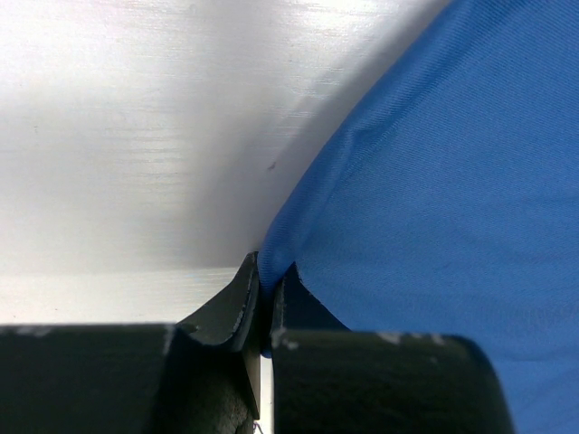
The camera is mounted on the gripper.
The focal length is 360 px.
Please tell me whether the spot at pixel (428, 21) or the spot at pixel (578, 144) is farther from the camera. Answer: spot at pixel (578, 144)
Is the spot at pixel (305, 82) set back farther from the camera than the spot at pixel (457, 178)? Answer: no
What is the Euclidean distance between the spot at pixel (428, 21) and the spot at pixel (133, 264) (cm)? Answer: 13.8
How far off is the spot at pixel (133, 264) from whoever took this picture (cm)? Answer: 14.7
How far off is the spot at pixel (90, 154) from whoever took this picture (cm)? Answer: 11.9
